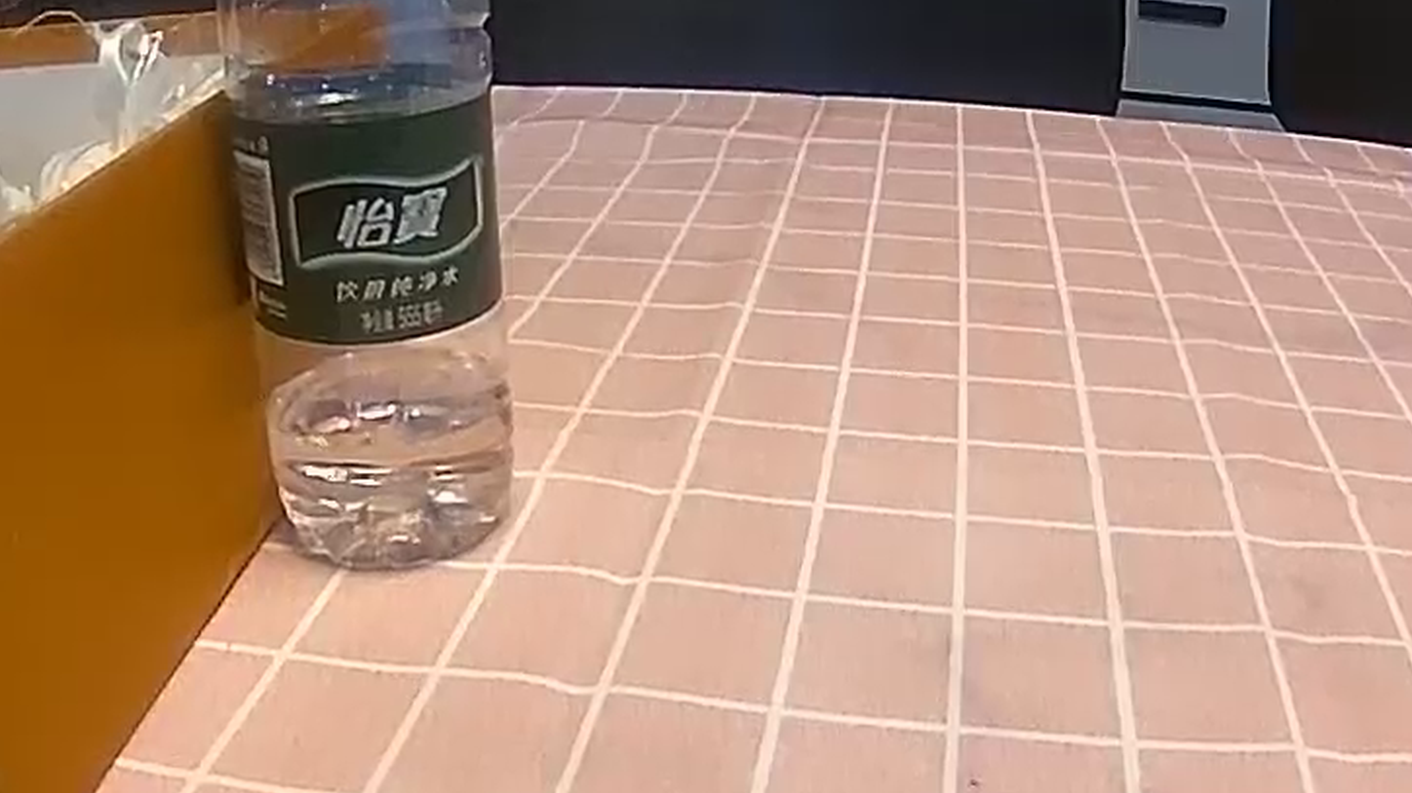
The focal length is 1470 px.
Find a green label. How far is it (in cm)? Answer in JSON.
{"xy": [365, 113], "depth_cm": 31.2}
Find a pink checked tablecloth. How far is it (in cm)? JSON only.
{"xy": [1163, 542], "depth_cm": 36.2}
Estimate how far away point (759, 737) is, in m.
0.30
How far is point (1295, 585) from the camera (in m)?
0.34
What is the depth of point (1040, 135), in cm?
70.5
